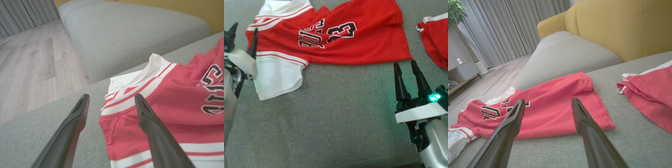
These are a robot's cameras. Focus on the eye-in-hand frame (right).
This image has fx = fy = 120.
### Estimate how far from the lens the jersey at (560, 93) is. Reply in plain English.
Seen from the camera, the jersey at (560, 93) lies at a depth of 26.0 centimeters.

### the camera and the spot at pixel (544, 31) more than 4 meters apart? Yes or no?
No

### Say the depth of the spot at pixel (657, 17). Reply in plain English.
The camera sees the spot at pixel (657, 17) at a depth of 42.5 centimeters.

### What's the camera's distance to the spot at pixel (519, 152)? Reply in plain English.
From where the picture was taken, the spot at pixel (519, 152) is about 17.5 centimeters away.

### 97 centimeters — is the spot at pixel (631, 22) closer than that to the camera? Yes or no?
Yes

